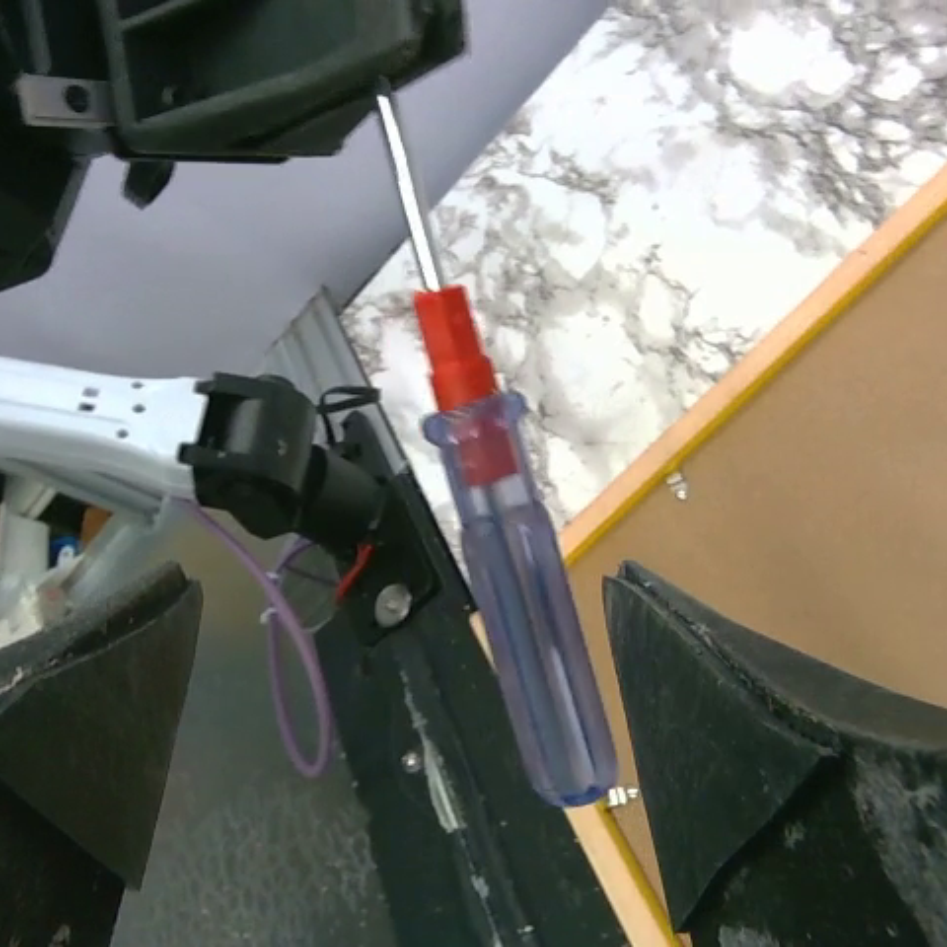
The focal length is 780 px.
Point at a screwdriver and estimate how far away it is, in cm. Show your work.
Position in the image: (521, 590)
Edge pixels: (377, 93), (589, 802)
Size in the image = sqrt((589 - 377)**2 + (802 - 93)**2) = 740 px
True size ~ 14.1 cm
Distance = focal length * true size / size in the image = 780 * 14.1 / 740 = 14.9 cm
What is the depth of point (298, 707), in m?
0.54
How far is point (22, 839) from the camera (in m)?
0.09
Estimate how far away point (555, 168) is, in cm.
58.4
